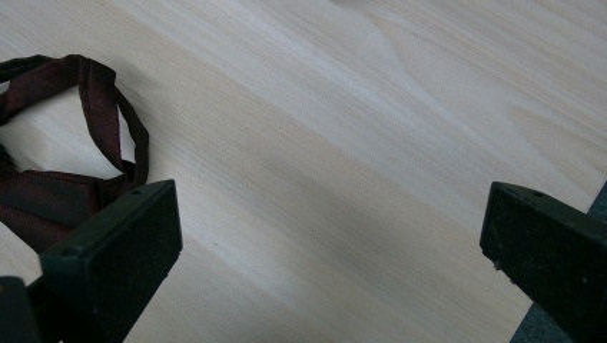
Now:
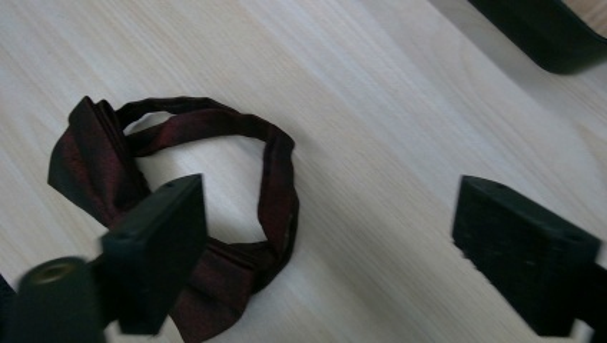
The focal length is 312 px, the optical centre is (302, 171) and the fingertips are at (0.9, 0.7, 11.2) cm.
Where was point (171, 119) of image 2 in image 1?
[11, 83]
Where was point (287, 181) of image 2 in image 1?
[109, 102]
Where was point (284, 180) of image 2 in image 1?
[105, 101]
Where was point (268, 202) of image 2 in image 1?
[96, 125]
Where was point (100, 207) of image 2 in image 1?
out of view
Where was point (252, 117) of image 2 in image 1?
[72, 57]
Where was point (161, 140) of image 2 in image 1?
[8, 106]
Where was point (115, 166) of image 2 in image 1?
out of view
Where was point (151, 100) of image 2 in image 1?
out of view
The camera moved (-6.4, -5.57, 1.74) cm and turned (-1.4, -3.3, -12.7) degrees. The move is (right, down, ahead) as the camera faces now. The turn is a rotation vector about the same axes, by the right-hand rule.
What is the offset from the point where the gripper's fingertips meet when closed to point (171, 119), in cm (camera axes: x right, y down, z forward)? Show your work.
Match in image 1: (11, 83)
Lens distortion: small
Corrected for the turn = (11, 83) rotated by (1.4, 3.3, 12.7) degrees = (66, 21)
Disparity in x = 66 − 171 = -105 px
Pixels from centre = 66 − 302 = -236 px
Depth = (focal length × move right − pixels from centre × move ahead) / disparity = (312 × (-6.4) − (-236) × 1.74) / (-105) = (-1996.8 − (-410.64)) / (-105) = -1586.16 / (-105) = 15.1 cm
Right of the camera = (x − centre x) × depth / focal length = (171 − 302) × 15.1 / 312 = -6.3 cm
Down from the camera = (y − centre y) × depth / focal length = (119 − 171) × 15.1 / 312 = -2.5 cm
From the fingertips = (right, down, depth) − fingertips = (-6.3, -2.5, 15.1) − (0.9, 0.7, 11.2) = (-7.2, -3.2, 3.9) cm
Between the fingers? no
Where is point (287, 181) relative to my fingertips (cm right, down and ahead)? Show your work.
Match in image 1: (109, 102)
Lens distortion: small
Corrected for the turn = (109, 102) rotated by (1.4, 3.3, 12.7) degrees = (152, 58)
Disparity in x = 152 − 287 = -135 px
Pixels from centre = 152 − 302 = -150 px
Depth = (focal length × move right − pixels from centre × move ahead) / disparity = (312 × (-6.4) − (-150) × 1.74) / (-135) = (-1996.8 − (-261)) / (-135) = -1735.8 / (-135) = 12.9 cm
Right of the camera = (x − centre x) × depth / focal length = (287 − 302) × 12.9 / 312 = -0.6 cm
Down from the camera = (y − centre y) × depth / focal length = (181 − 171) × 12.9 / 312 = 0.4 cm
From the fingertips = (right, down, depth) − fingertips = (-0.6, 0.4, 12.9) − (0.9, 0.7, 11.2) = (-1.5, -0.3, 1.7) cm
Between the fingers? no
